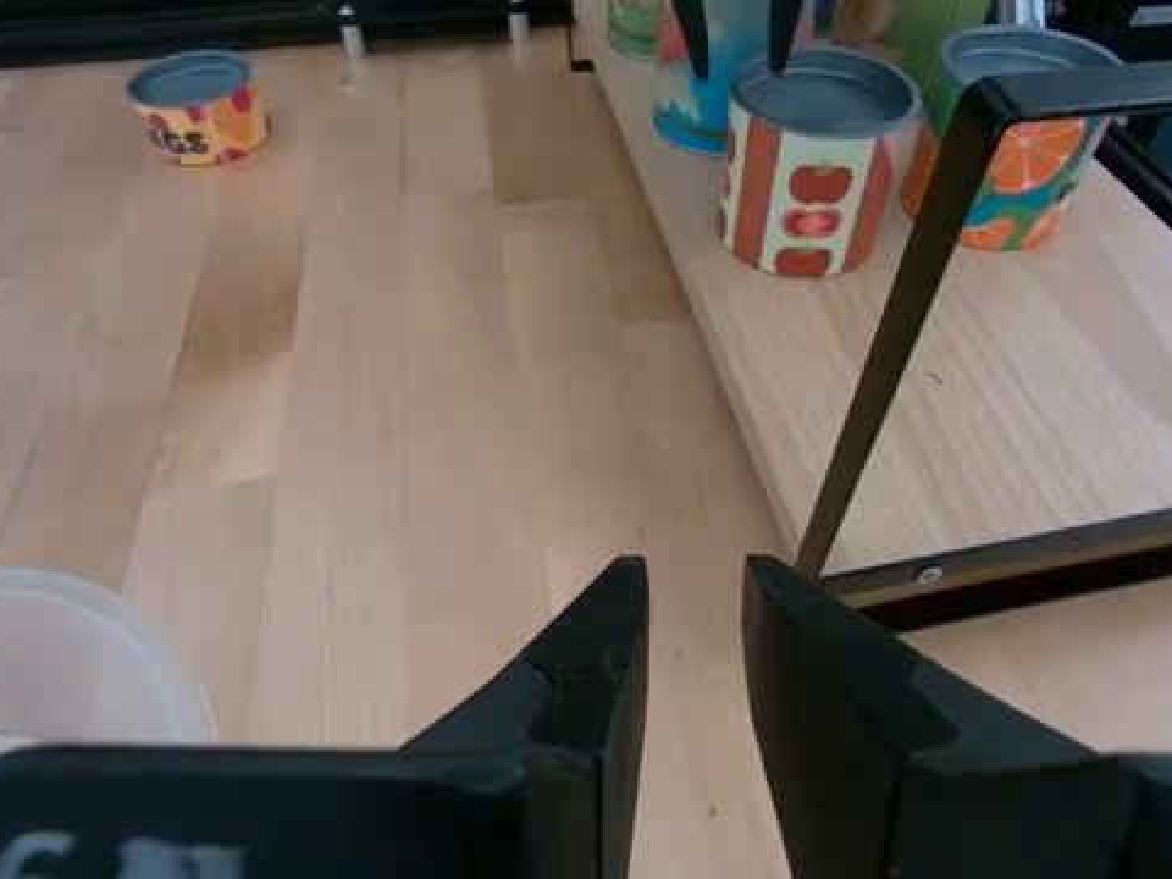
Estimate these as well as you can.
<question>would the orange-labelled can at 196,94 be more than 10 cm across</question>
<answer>no</answer>
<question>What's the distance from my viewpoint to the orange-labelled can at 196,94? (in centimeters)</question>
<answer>roughly 41 cm</answer>
